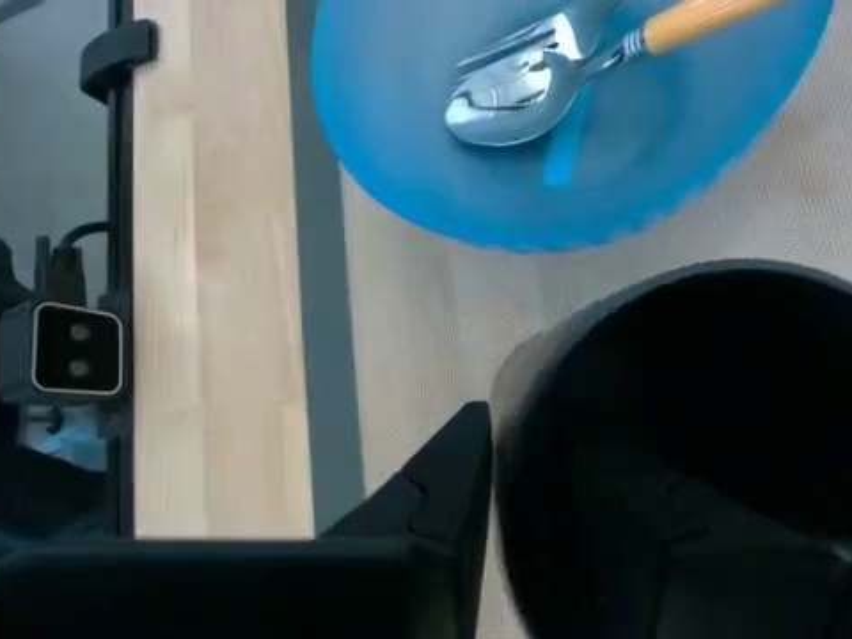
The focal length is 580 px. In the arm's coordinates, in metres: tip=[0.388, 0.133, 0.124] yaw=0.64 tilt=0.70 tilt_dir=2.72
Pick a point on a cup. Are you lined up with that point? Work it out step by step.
Cup: at (742, 446)
Where the gripper would land if lowered straight down: (609, 440)
Gap right in the image ≈ 0.041 m
Gap up in the image ≈ -0.005 m
Image right, in the arm's axes = (cos(yaw), sin(yaw)) = (cos(0.64), sin(0.64)) = (0.802, 0.597)
Image up, in the arm's axes = (-sin(yaw), cos(yaw)) = (-0.597, 0.802)
Move = gap right × image right + gap up × image up = 0.041 × (0.802, 0.597) + (-0.005) × (-0.597, 0.802) = (0.036, 0.020) m
Target = tip + move = (0.388, 0.133) + (0.036, 0.020) = (0.424, 0.153) m
Distance to move = √(0.036² + 0.020²) = 0.041 m
Lined up (within 0.02 m)? 0.041 ≥ 0.02, so no
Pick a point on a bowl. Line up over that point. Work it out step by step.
Bowl: at (565, 142)
Where the gripper would land if lowered straight down: (609, 440)
Gap right in the image ≈ -0.009 m
Gap up in the image ≈ 0.123 m
Image right, in the arm's axes = (cos(yaw), sin(yaw)) = (cos(0.64), sin(0.64)) = (0.802, 0.597)
Image up, in the arm's axes = (-sin(yaw), cos(yaw)) = (-0.597, 0.802)
Move = gap right × image right + gap up × image up = -0.009 × (0.802, 0.597) + 0.123 × (-0.597, 0.802) = (-0.081, 0.093) m
Target = tip + move = (0.388, 0.133) + (-0.081, 0.093) = (0.307, 0.226) m
Distance to move = √((-0.081)² + 0.093²) = 0.123 m
Lined up before the move (within 0.02 m)? 0.123 ≥ 0.02, so no
